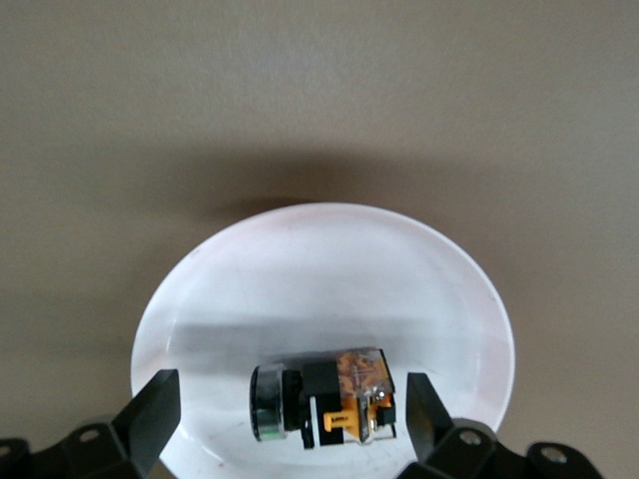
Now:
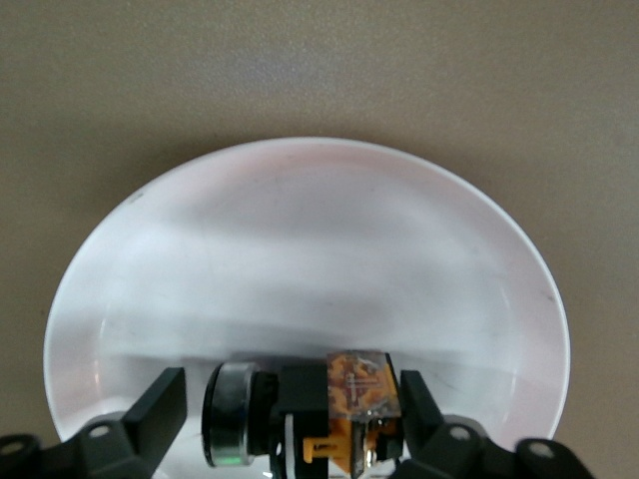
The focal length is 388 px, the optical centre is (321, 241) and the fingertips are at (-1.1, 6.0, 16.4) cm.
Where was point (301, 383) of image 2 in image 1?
[318, 375]
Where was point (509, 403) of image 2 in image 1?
[476, 379]
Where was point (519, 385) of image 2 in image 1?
[482, 364]
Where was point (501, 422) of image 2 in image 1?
[473, 394]
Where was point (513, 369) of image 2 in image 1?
[476, 353]
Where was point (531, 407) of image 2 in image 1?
[492, 382]
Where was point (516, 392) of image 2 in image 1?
[480, 370]
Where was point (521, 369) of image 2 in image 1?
[482, 352]
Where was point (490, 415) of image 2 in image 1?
[464, 390]
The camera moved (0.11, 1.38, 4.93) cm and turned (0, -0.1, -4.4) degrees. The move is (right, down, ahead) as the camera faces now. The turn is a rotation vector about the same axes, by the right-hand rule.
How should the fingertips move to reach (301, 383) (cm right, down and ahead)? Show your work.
In image 1: (318, 375)
Lens distortion: small
With the camera's turn undone = (318, 375) rotated by (0, 0.1, 4.4) degrees = (308, 374)
Parallax in y = 374 - 383 = -9 px, too small to triangulate
Depth ~ 13.4 cm
Right of the camera = (x - centre x) * depth / focal length = (301 - 321) * 13.4 / 388 = -0.7 cm
Down from the camera = (y - centre y) * depth / focal length = (383 - 241) * 13.4 / 388 = 4.9 cm
From the fingertips = (right, down, depth) - fingertips = (-0.7, 4.9, 13.4) - (-1.1, 6.0, 16.4) = (0.4, -1.1, -3.0) cm
Between the fingers? maybe
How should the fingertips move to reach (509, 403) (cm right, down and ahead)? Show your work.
In image 1: (476, 379)
Lens distortion: small
With the camera's turn undone = (476, 379) rotated by (0, 0.1, 4.4) degrees = (466, 391)
Parallax in x = 466 - 509 = -43 px
Pixels from centre = 466 - 321 = 145 px
Depth = (focal length * move right - pixels from centre * move ahead) / parallax = (388 * 0.11 - 145 * 4.93) / (-43) = (42.68 - 714.85) / (-43) = -672.17 / (-43) = 15.6 cm
Right of the camera = (x - centre x) * depth / focal length = (509 - 321) * 15.6 / 388 = 7.6 cm
Down from the camera = (y - centre y) * depth / focal length = (403 - 241) * 15.6 / 388 = 6.5 cm
From the fingertips = (right, down, depth) - fingertips = (7.6, 6.5, 15.6) - (-1.1, 6.0, 16.4) = (8.7, 0.5, -0.8) cm
Between the fingers? no
